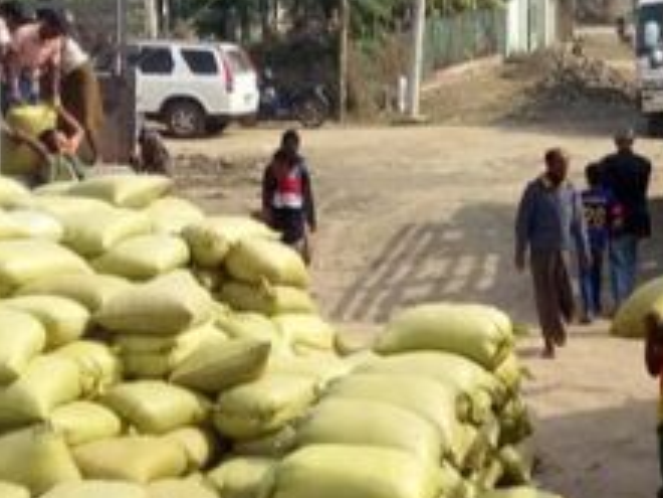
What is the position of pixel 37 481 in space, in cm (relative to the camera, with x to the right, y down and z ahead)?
(-93, 73, 648)

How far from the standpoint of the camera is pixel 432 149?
24.5 metres

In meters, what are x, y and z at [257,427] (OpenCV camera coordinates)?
(-0.25, 0.61, 7.09)

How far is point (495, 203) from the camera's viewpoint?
1843 cm

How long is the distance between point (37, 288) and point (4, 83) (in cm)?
531

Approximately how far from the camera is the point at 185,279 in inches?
292

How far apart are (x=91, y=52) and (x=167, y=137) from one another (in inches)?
462

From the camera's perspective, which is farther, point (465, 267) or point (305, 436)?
point (465, 267)

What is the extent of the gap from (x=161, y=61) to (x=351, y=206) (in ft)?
29.2

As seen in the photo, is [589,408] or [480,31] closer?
[589,408]

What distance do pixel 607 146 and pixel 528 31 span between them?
954 inches

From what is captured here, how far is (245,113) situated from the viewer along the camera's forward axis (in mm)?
27656

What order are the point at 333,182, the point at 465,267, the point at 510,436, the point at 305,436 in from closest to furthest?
the point at 305,436, the point at 510,436, the point at 465,267, the point at 333,182

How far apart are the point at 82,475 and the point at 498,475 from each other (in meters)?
1.73

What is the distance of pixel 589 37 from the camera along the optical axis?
52829 mm

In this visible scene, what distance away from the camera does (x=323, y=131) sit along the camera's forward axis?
28479 mm

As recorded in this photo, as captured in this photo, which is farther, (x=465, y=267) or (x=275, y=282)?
(x=465, y=267)

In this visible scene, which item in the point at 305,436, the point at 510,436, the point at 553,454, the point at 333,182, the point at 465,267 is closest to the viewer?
the point at 305,436

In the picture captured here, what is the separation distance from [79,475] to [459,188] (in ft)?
44.0

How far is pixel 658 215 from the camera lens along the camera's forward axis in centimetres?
1748

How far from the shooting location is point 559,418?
403 inches

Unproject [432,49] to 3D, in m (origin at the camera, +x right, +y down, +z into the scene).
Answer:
(1.76, -3.49, 36.22)

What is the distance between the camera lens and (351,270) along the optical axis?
1555cm
